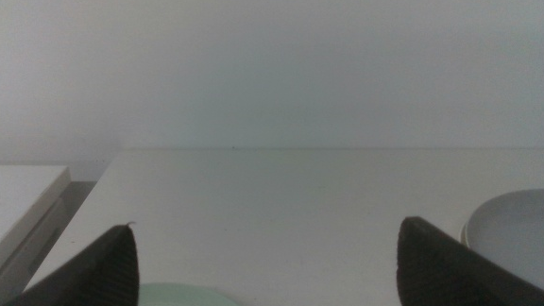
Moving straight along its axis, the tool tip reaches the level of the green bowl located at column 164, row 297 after twenty centimetres.
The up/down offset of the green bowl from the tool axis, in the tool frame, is eighteen centimetres down.
